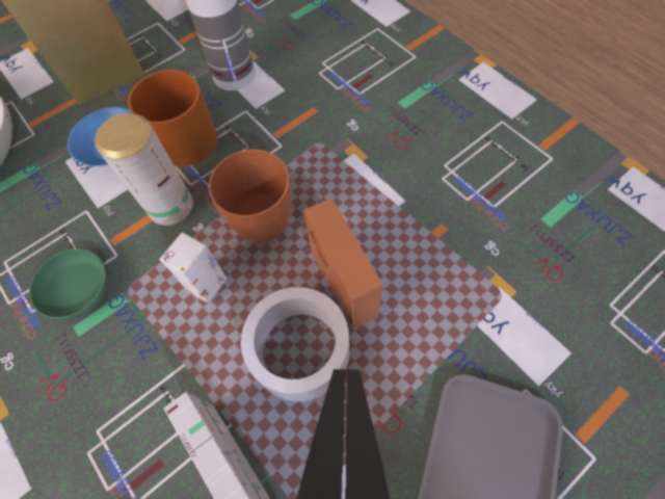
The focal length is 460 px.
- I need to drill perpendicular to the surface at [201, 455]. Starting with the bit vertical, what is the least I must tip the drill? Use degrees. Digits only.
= 0
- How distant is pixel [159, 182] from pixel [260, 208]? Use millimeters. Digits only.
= 116
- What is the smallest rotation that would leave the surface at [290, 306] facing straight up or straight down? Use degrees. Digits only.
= 90
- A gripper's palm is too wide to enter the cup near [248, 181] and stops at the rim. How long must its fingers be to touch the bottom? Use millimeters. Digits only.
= 70
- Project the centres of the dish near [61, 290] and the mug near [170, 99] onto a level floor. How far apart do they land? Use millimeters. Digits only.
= 222
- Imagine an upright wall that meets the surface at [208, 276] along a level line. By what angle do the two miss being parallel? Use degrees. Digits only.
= 0
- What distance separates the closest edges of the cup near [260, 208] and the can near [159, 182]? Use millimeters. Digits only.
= 43
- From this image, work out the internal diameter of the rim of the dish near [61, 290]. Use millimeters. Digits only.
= 76
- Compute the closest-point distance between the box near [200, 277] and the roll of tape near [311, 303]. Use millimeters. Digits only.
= 63
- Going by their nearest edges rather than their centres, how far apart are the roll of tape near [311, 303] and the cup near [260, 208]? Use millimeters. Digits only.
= 72
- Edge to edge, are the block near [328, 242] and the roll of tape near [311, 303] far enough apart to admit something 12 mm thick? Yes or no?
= No
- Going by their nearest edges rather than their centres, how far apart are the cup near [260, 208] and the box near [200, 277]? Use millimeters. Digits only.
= 40
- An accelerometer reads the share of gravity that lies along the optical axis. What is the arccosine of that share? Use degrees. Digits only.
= 26
